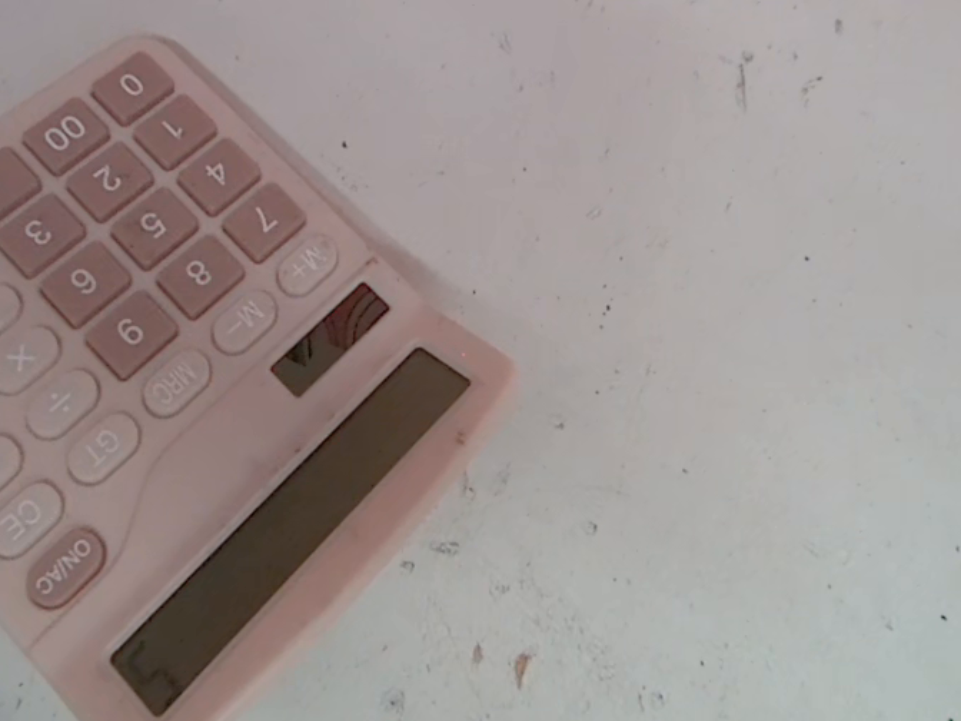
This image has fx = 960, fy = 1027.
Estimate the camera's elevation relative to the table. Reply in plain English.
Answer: It's 10.0 inches up.
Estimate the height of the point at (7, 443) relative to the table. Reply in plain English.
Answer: Its height is 0.9 inches.
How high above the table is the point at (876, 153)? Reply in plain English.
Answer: Its height is 0.0 inches.
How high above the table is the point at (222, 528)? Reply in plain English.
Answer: Its height is 1.2 inches.
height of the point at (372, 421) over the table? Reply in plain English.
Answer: Its height is 1.3 inches.
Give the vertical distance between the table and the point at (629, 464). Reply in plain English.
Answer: Its height is 0.0 inches.
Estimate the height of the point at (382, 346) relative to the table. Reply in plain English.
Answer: Its height is 1.2 inches.
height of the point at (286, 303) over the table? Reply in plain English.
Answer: It's 1.0 inches up.
